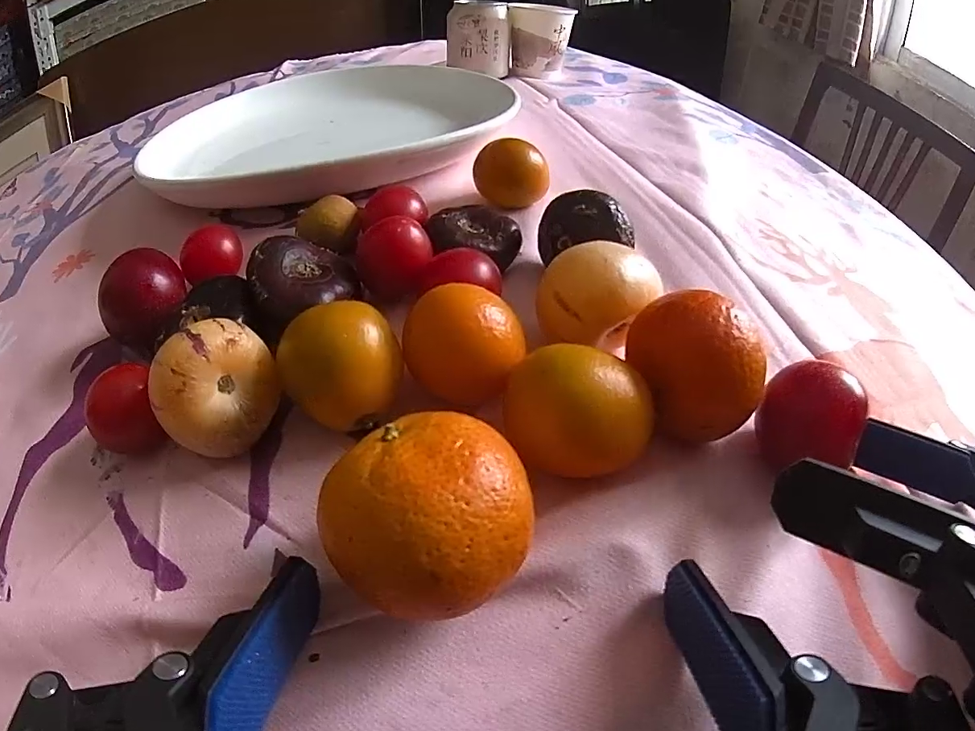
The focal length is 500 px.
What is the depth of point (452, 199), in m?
0.235
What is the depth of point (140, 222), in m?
0.227
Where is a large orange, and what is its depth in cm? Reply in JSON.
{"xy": [426, 514], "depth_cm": 8.8}
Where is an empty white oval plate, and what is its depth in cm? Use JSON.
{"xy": [337, 134], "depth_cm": 28.7}
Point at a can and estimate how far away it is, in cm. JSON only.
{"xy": [478, 39], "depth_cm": 36.6}
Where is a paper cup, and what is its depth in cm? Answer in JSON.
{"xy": [543, 41], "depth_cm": 38.0}
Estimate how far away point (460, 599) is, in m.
0.092
